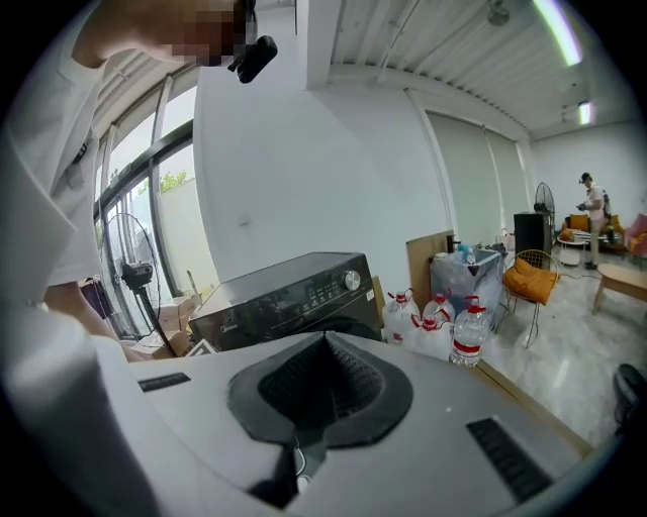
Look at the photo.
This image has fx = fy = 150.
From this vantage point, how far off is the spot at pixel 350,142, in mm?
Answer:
1150 mm
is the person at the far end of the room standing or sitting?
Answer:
Standing
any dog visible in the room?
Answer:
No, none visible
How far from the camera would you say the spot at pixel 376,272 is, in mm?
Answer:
1335 mm
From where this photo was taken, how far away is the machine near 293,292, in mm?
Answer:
408 mm
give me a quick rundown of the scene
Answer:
Fisheye view of a bright white room with tall windows on the left and a shiny pale floor. A dark appliance with a round knob sits just past the gripper, with clear plastic jugs with red caps beside it and a wire chair with an orange cushion further right. Someone in white is close by on the left, and another person is at the far end near some seating and a standing fan.
